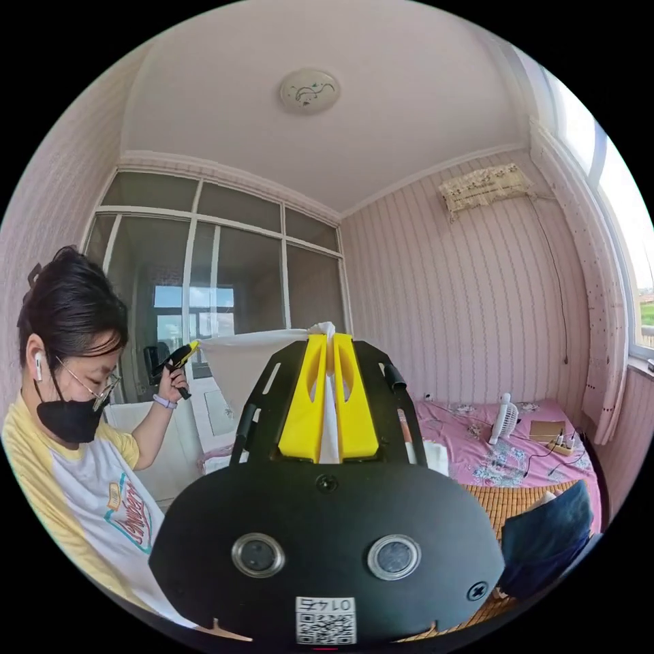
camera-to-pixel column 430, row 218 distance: 164 cm
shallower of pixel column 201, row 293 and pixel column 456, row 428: pixel column 456, row 428
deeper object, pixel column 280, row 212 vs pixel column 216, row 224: pixel column 280, row 212
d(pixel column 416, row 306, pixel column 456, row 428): 126 cm
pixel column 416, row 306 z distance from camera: 191 cm
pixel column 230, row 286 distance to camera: 171 cm
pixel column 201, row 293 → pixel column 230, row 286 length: 30 cm
